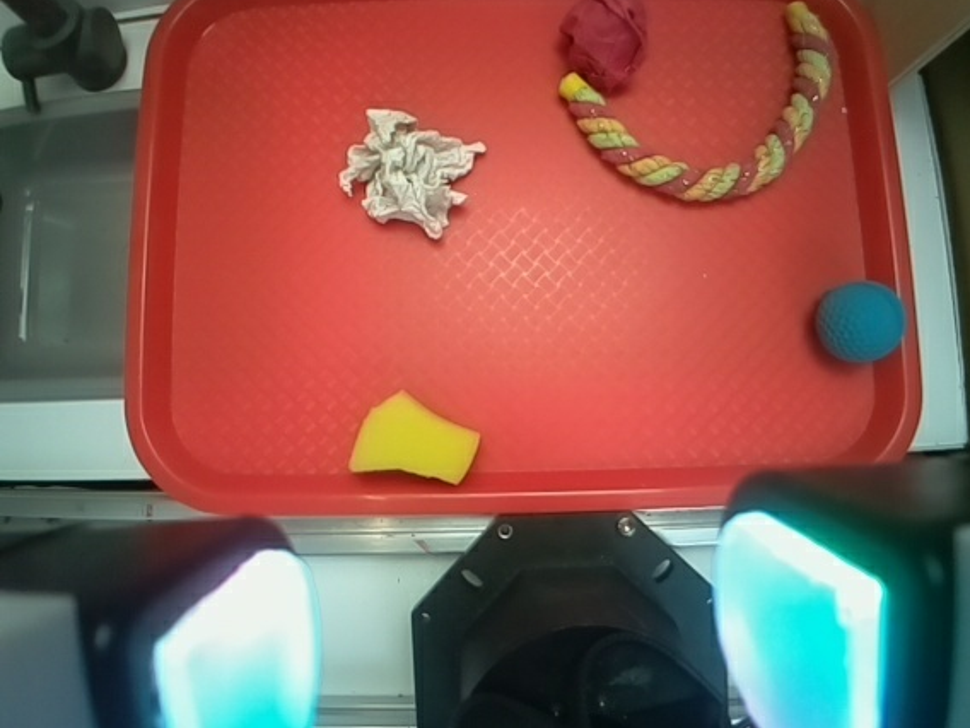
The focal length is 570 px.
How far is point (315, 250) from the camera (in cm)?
29.4
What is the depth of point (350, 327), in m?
0.291
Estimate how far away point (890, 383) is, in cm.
28.8
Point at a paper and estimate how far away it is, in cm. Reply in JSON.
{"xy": [407, 170], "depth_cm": 28.3}
